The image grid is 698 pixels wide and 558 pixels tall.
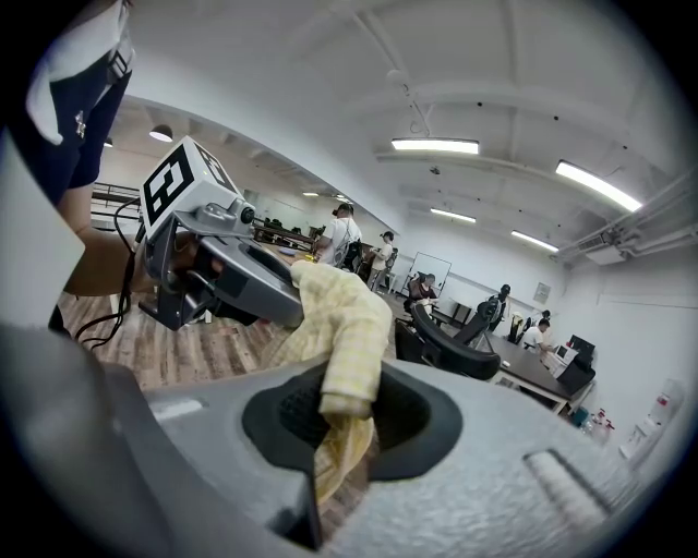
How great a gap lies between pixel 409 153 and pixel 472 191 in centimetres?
190.0

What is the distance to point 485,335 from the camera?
1.754m

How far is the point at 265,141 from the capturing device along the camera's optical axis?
6.701 feet

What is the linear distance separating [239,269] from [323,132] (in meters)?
3.748

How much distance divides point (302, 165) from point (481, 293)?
19.432 ft

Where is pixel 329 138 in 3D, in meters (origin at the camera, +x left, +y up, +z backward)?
(0.432, 2.750, -2.734)

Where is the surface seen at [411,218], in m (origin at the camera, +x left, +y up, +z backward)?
(-2.289, 2.197, -5.892)

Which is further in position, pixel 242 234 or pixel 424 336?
pixel 424 336

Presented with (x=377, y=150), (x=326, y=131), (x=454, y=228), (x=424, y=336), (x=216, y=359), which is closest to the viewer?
(x=424, y=336)

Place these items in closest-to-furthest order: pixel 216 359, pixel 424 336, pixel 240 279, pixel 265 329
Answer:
pixel 240 279
pixel 424 336
pixel 216 359
pixel 265 329

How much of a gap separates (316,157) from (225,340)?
336.0cm

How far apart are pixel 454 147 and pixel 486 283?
14.577 ft

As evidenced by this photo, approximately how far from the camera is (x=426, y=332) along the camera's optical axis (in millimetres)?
479

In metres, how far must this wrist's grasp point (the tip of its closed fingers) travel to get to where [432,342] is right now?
0.462

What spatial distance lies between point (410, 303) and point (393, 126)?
344.9 centimetres

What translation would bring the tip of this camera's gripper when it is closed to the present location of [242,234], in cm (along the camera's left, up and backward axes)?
(10.6, 9.6, -4.4)

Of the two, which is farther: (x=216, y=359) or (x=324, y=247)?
(x=324, y=247)

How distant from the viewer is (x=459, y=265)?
4.877m

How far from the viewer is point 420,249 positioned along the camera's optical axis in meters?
5.662

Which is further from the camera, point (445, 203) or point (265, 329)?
point (445, 203)

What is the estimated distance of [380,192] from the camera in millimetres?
4564

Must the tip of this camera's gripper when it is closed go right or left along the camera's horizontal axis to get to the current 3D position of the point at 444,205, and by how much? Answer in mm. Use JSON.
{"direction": "right", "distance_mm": 3016}

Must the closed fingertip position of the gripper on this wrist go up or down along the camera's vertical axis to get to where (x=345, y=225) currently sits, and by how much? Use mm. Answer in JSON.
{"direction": "up", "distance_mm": 635}

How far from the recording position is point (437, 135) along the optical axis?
2.208 meters

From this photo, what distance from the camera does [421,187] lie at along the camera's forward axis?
437.4 cm

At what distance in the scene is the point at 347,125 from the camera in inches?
106.91

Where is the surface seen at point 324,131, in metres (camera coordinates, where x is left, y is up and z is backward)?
(0.523, 2.805, -2.569)
